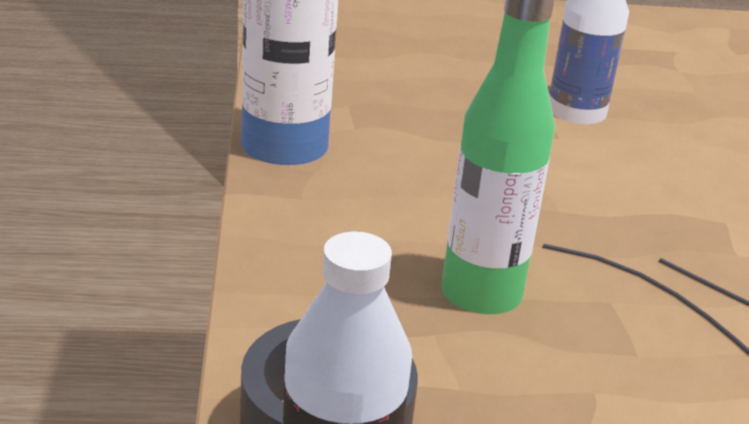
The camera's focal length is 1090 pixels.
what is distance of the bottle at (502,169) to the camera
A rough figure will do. 28 inches
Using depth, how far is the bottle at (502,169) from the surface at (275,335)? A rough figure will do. 7 inches
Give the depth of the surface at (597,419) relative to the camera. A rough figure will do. 27 inches
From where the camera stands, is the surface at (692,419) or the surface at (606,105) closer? the surface at (692,419)
